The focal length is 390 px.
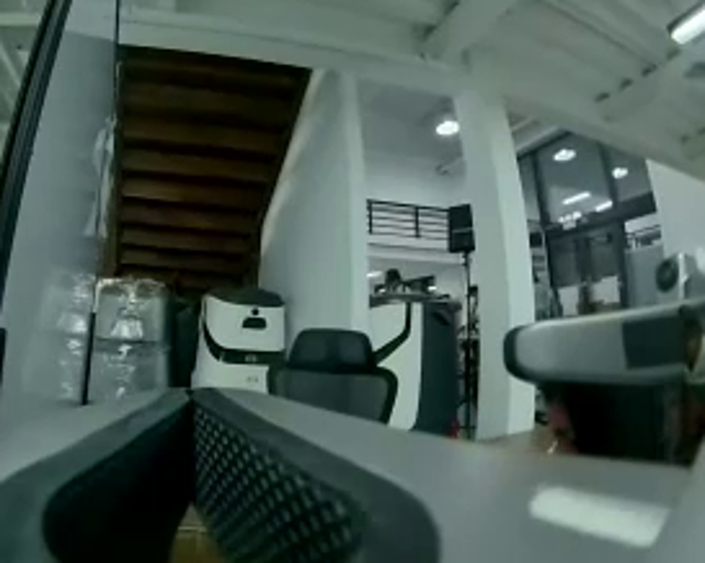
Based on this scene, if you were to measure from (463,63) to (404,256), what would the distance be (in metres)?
1.894

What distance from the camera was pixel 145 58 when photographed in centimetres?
181.4

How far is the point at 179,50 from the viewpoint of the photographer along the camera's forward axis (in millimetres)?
1913

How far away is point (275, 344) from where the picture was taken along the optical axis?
8.682 feet

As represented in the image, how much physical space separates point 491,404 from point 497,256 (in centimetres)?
83.1

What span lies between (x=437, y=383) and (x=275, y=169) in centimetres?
188.4

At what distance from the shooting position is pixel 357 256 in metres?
2.263

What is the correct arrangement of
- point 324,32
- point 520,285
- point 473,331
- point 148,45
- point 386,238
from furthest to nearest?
point 386,238 > point 473,331 > point 520,285 > point 324,32 > point 148,45

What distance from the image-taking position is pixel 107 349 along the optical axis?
2.198m

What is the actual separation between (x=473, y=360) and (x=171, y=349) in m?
2.061

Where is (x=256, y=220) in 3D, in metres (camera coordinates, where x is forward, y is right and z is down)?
(3.269, -0.786, -0.504)

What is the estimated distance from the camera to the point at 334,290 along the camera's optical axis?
2.393 meters

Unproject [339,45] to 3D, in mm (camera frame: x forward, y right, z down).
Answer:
(1987, 13, -1287)

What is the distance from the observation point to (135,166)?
2.405 meters

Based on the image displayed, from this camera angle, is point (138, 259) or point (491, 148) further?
point (138, 259)

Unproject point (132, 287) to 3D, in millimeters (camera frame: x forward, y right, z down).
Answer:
(2349, -1421, 98)

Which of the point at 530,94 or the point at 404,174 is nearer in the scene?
the point at 530,94

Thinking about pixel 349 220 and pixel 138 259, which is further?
pixel 138 259

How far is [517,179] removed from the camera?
2.604 metres

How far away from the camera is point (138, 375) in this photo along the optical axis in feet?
7.529

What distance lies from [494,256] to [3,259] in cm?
257.4

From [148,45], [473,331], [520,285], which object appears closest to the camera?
[148,45]

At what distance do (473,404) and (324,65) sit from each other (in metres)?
2.455
